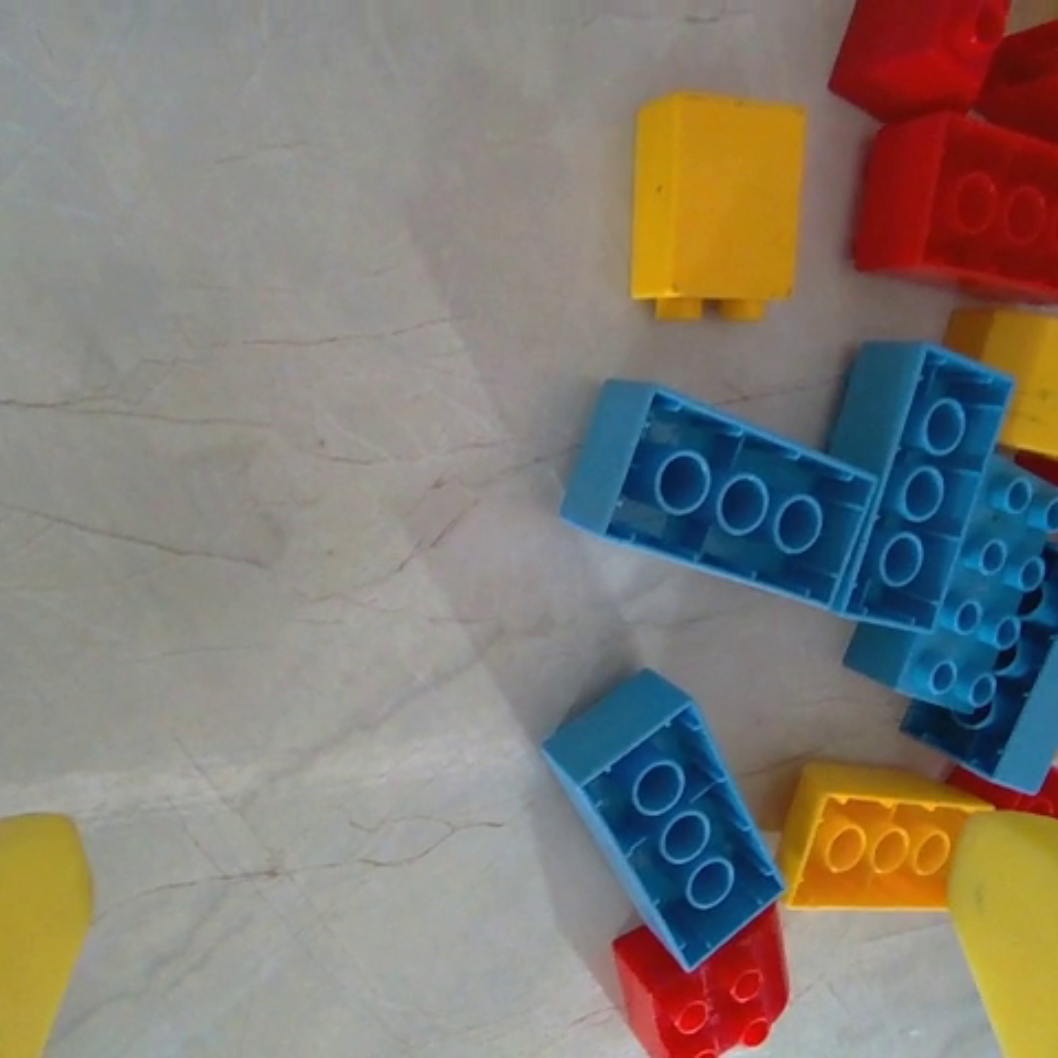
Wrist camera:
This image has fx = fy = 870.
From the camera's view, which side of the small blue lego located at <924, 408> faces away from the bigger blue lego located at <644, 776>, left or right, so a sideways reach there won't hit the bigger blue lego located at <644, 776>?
Right.
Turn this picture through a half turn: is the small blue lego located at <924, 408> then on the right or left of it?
Left.
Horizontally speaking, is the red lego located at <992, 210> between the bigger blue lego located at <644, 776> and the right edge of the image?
Yes.
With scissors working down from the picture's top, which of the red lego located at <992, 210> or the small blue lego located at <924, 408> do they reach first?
The red lego.
